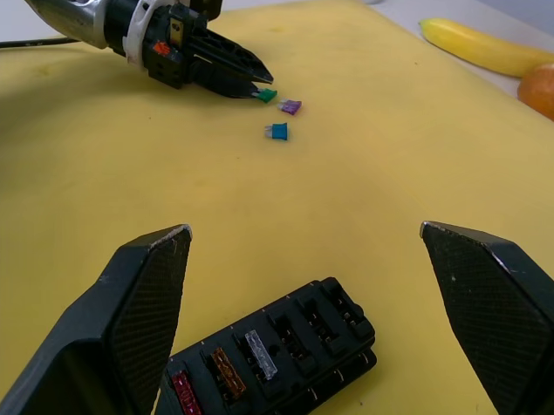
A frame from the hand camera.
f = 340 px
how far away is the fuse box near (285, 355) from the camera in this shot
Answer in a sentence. From where the picture was taken, the fuse box near (285, 355) is about 0.139 metres away.
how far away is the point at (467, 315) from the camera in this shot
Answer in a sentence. From where the picture was taken, the point at (467, 315) is about 0.082 metres away.
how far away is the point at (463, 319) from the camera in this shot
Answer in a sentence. From where the picture was taken, the point at (463, 319) is about 0.084 metres away.
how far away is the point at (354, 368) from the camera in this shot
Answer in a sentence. From where the picture was taken, the point at (354, 368) is about 0.150 metres away.
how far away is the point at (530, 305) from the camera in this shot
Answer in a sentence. From where the picture was taken, the point at (530, 305) is about 0.061 metres away.
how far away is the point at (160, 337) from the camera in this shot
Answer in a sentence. From where the picture was taken, the point at (160, 337) is about 0.078 metres away.
